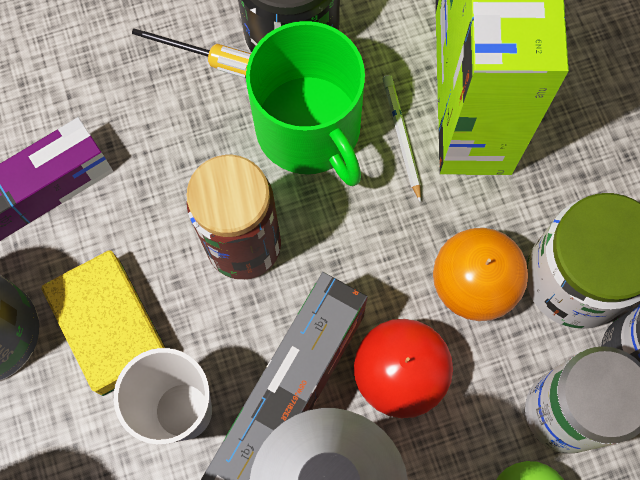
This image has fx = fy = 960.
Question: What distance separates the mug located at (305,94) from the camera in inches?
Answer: 33.2

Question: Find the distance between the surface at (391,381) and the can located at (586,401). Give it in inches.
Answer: 5.5

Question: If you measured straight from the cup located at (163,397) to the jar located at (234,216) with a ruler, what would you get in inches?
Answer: 7.3

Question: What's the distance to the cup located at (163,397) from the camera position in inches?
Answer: 30.4

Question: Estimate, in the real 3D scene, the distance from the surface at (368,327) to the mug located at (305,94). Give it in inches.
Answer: 8.4

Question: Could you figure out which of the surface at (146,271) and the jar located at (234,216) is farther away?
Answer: surface at (146,271)

